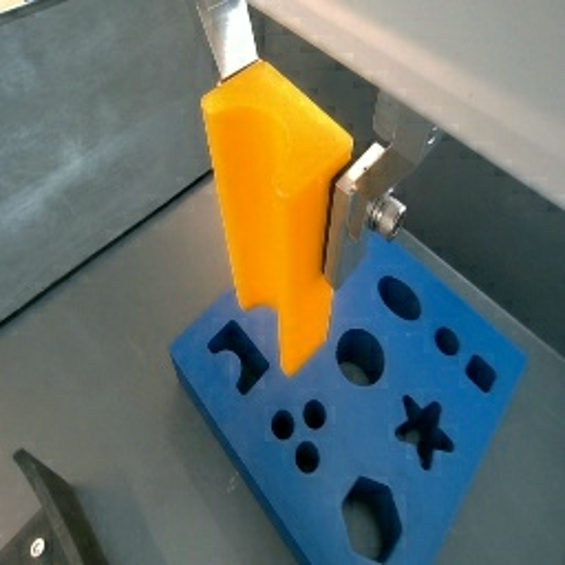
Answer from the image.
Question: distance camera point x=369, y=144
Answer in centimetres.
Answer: around 44.1 centimetres

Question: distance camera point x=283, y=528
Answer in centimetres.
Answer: around 25.2 centimetres

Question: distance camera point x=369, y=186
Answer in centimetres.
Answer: around 10.5 centimetres

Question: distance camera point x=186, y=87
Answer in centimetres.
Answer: around 46.5 centimetres

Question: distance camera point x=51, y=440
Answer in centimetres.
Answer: around 31.1 centimetres

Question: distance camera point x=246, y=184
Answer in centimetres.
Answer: around 14.0 centimetres

